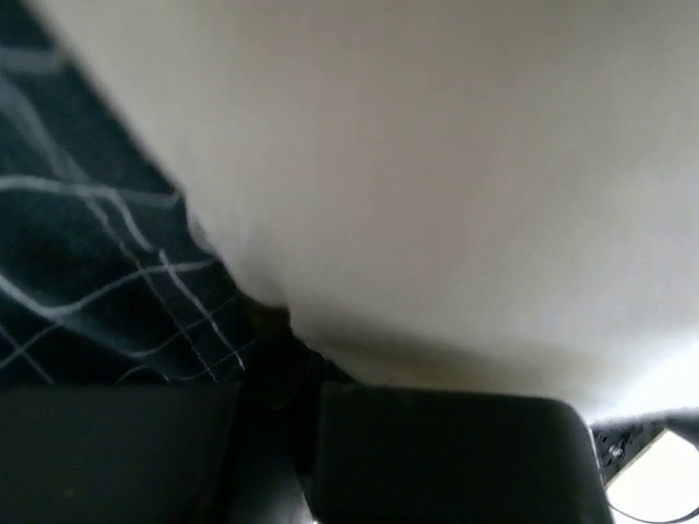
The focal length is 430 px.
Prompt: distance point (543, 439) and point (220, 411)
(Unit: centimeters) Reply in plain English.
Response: Point (543, 439) and point (220, 411) are 2.6 cm apart.

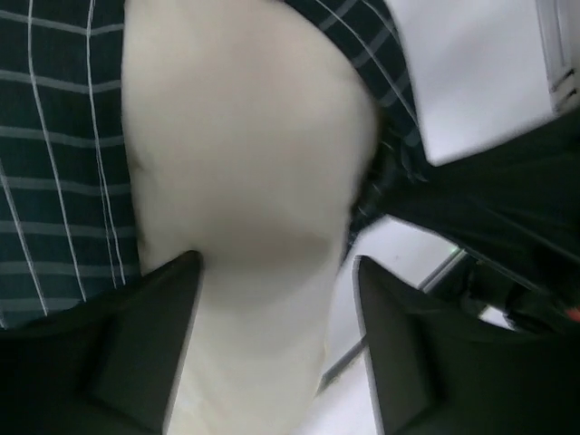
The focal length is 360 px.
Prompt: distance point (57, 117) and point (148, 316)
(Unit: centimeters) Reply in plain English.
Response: Point (57, 117) and point (148, 316) are 8.5 cm apart.

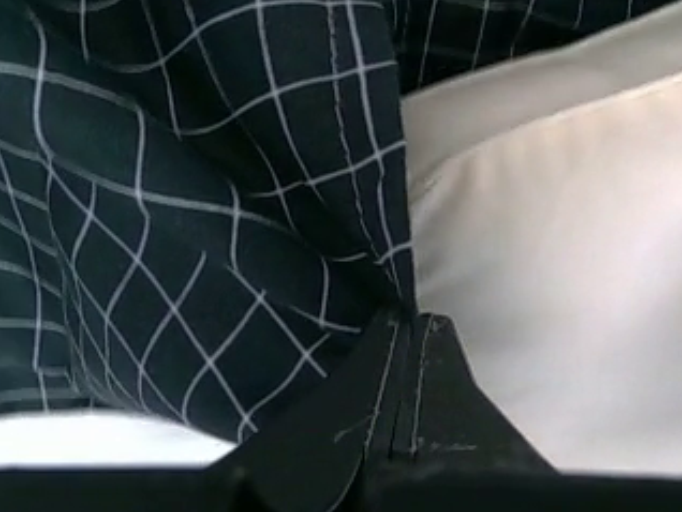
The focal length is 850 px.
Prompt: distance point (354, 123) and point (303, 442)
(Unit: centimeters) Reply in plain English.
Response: Point (354, 123) and point (303, 442) are 11.3 cm apart.

